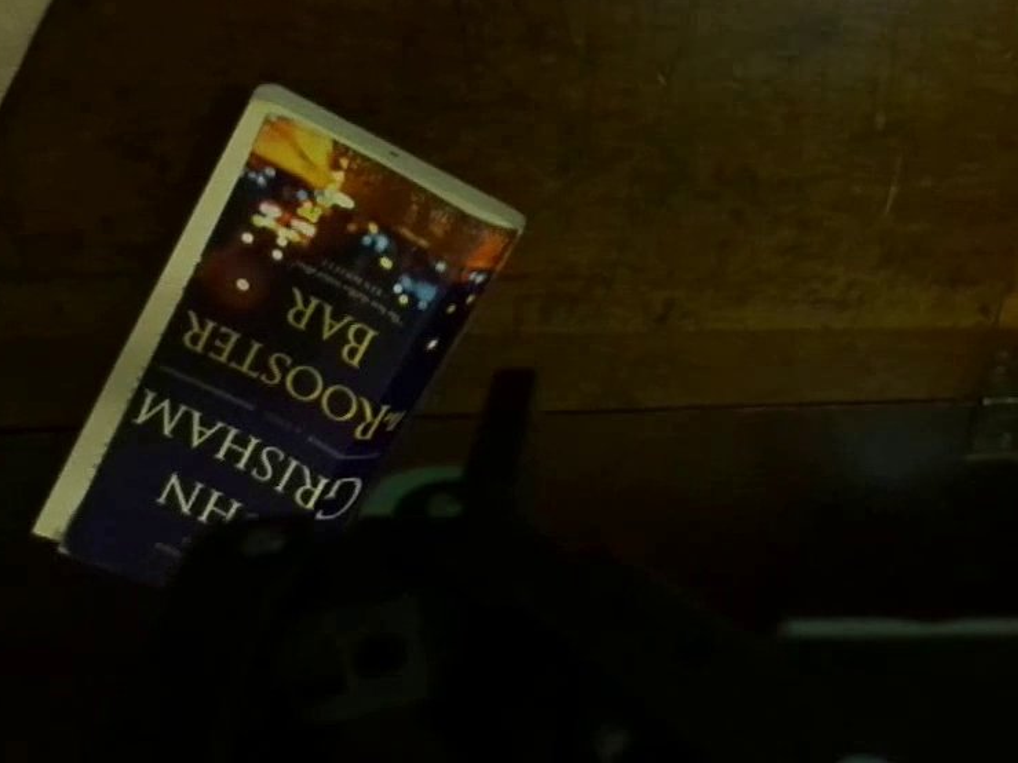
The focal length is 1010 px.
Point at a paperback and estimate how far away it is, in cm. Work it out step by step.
Location: (278, 336)
Endpoints: (145, 306), (395, 435)
Apparent size = √((395 − 145)² + (435 − 306)²) = 281 px
True size ≈ 10.1 cm
Depth = focal length × true size ÷ apparent size = 1010 × 10.1 ÷ 281 = 36.3 cm
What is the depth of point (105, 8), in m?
0.347
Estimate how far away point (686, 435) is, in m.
0.455
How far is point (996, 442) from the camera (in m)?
0.491
